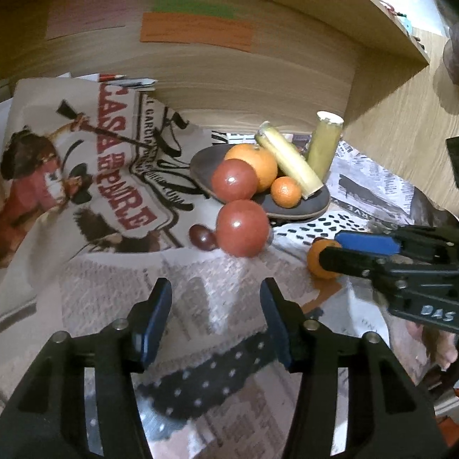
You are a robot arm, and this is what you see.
<question>the spot where the grape @ 202,237 is: what camera-relative move (left/right, up/down, forward/back) gets the tomato @ 242,228 there?</question>
<answer>left: 3.2 centimetres / down: 0.8 centimetres / forward: 1.8 centimetres</answer>
<question>Does the grape @ 202,237 measure narrower than 3 centimetres?</question>
<answer>yes</answer>
